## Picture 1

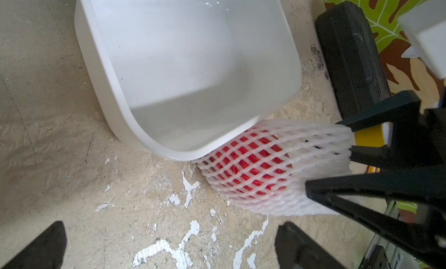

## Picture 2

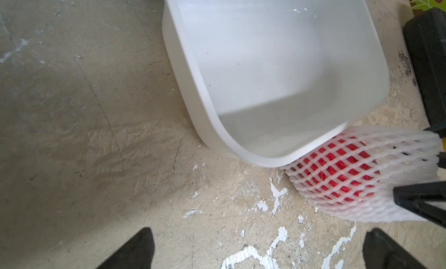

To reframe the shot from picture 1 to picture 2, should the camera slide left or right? left
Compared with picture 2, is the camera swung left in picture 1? no
